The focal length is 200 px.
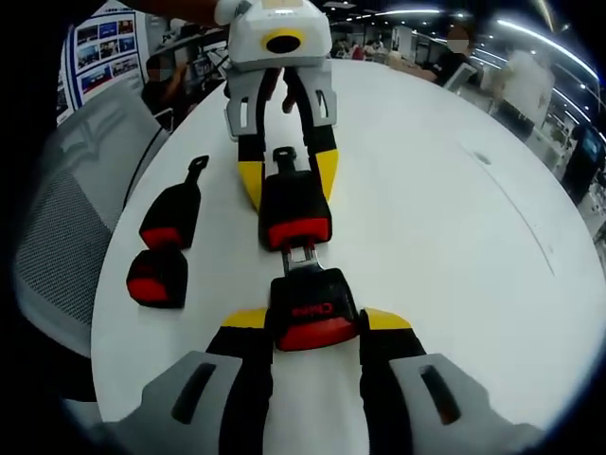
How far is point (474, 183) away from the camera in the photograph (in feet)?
0.71

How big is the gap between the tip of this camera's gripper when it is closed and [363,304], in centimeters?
3.5

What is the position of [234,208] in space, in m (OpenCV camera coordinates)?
(-0.077, -0.018, 0.195)

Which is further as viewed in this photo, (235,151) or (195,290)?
(235,151)

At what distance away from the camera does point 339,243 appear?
16.5 centimetres

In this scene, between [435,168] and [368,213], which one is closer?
[368,213]

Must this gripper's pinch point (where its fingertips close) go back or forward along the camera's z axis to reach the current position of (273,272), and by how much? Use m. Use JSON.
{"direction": "forward", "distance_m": 0.024}

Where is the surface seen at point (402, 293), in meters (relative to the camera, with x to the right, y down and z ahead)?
(0.071, 0.052, 0.134)

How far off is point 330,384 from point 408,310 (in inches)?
3.00

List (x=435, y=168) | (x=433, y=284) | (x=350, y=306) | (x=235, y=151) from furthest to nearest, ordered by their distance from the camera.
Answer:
(x=235, y=151) → (x=435, y=168) → (x=433, y=284) → (x=350, y=306)

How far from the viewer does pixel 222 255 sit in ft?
0.53

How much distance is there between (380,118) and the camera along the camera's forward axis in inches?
13.27

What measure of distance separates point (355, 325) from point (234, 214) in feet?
0.49

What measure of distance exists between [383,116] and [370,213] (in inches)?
11.19

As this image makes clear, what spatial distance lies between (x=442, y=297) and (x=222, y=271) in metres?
0.18

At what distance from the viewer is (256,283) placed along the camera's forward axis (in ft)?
0.47

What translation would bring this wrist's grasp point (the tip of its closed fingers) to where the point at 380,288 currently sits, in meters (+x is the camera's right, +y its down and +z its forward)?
(0.049, -0.014, 0.013)

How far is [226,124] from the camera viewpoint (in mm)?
343

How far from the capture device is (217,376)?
0.05 m

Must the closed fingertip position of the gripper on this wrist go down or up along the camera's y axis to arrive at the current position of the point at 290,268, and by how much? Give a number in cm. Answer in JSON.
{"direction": "up", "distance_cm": 3.0}

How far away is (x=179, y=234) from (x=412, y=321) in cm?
20.1

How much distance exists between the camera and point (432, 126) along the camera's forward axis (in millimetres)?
334

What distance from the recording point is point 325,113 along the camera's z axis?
6.43 inches

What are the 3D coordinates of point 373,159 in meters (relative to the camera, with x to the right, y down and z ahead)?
(0.083, -0.085, 0.242)

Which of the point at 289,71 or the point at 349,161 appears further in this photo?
the point at 349,161

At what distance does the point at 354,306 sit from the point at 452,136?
16.19 inches

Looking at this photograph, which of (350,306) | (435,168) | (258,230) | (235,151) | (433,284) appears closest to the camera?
(350,306)
